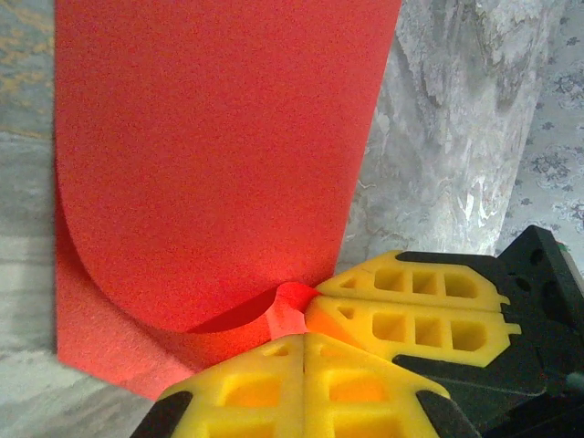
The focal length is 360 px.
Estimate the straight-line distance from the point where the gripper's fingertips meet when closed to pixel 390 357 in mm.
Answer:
29

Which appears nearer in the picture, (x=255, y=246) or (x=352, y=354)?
(x=352, y=354)

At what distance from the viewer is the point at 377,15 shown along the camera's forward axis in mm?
120

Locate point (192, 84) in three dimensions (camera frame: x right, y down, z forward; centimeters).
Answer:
(-2.2, -2.9, 7.6)

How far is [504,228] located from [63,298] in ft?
2.072

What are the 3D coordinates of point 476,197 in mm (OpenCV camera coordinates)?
(163, -20, 323)

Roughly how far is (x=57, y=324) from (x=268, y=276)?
0.192 ft

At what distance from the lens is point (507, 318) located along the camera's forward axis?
112 millimetres

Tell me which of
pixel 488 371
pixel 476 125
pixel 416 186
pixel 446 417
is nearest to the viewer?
pixel 446 417

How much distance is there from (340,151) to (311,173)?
0.016 meters

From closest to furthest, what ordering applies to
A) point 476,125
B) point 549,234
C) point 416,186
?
point 549,234 → point 416,186 → point 476,125

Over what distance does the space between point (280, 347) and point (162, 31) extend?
0.230ft

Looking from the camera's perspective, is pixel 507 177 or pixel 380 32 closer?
pixel 380 32

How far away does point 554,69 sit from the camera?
0.504 meters

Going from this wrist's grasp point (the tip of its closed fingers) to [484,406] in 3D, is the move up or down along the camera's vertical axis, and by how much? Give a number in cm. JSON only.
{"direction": "down", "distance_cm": 1.8}

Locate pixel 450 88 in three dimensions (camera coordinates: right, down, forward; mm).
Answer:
(86, -73, 198)

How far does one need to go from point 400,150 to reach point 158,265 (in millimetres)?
125

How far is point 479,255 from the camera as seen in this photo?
133 millimetres

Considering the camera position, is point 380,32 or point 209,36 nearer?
point 209,36

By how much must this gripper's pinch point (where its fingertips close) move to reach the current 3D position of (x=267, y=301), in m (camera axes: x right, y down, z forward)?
(-0.010, -0.009, 0.020)

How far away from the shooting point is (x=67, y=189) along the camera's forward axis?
0.062 metres

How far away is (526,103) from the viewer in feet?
1.287

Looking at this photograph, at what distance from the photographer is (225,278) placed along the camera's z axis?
9.9 cm

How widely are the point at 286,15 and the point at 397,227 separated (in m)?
0.128

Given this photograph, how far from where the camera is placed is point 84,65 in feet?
0.195

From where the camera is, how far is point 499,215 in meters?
0.455

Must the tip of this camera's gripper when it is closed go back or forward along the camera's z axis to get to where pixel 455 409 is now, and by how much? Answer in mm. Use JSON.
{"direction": "back", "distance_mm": 36}
